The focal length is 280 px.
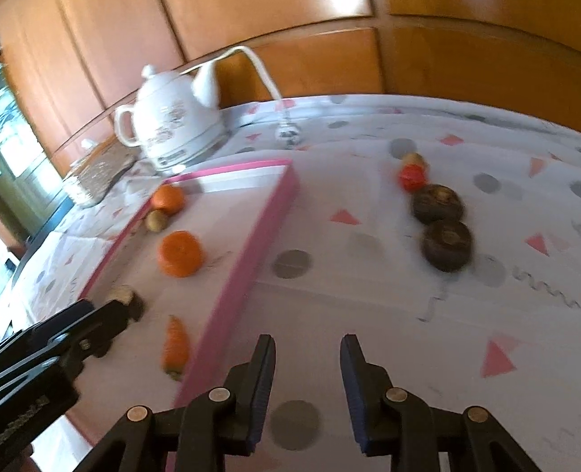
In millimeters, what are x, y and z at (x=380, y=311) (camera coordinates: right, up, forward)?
(58, -48, 166)

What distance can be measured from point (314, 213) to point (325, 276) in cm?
7.2

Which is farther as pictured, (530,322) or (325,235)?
(325,235)

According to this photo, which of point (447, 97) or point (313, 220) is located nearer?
point (313, 220)

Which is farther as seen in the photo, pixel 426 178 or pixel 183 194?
pixel 183 194

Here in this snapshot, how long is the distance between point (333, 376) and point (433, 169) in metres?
0.23

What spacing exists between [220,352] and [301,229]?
12.3 centimetres

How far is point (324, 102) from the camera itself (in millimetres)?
397

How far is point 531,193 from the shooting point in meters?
0.20

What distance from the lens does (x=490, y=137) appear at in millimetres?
276

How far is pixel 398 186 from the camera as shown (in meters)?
0.25

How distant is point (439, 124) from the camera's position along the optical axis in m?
0.32

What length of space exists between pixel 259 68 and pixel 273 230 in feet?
0.80

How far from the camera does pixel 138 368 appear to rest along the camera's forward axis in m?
0.18

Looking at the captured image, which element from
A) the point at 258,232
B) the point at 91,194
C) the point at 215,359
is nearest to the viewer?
the point at 215,359

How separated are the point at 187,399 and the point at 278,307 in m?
0.09

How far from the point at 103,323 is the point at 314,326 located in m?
0.13

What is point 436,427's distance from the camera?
2.24 inches

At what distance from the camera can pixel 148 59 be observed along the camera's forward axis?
18.61 inches

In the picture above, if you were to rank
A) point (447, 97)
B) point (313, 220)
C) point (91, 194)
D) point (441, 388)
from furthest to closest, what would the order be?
point (91, 194) > point (447, 97) > point (313, 220) > point (441, 388)

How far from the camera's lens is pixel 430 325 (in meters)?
0.15

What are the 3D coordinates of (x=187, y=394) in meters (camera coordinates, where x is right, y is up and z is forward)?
(-0.061, -0.088, 0.130)

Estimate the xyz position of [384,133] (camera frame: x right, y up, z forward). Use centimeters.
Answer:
(12.0, 13.7, 32.9)
